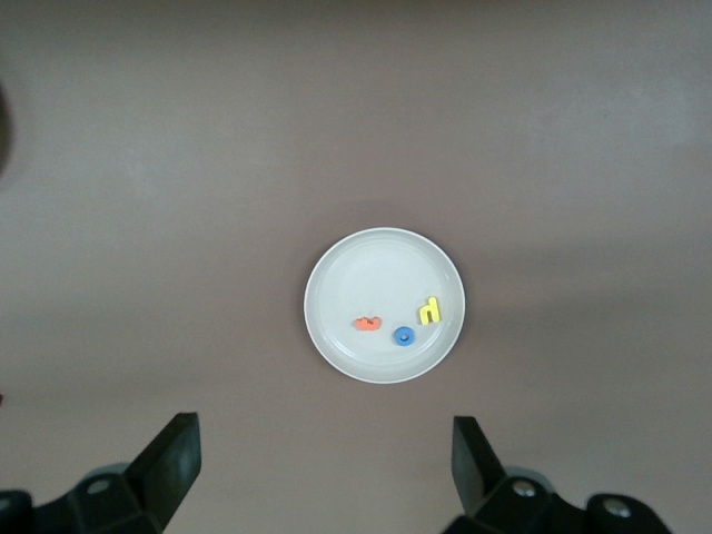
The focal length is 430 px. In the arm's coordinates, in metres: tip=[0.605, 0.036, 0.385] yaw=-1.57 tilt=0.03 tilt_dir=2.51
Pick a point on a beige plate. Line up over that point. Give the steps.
Beige plate: at (357, 278)
Where the gripper would land: (353, 273)
Error right in the image ~ 0.006 m
Error up in the image ~ -0.007 m
Image right, in the arm's axes = (cos(yaw), sin(yaw)) = (cos(-1.57), sin(-1.57)) = (0.001, -1.000)
Image up, in the arm's axes = (-sin(yaw), cos(yaw)) = (1.000, 0.001)
Move = error right * image right + error up * image up = 0.006 * (0.001, -1.000) + (-0.007) * (1.000, 0.001) = (-0.007, -0.006) m
Target = tip + move = (0.605, 0.036) + (-0.007, -0.006) = (0.598, 0.030) m
Distance to move = sqrt((-0.007)**2 + (-0.006)**2) = 0.009 m
Lined up to begin with (within 0.02 m)? 0.009 < 0.02, so yes
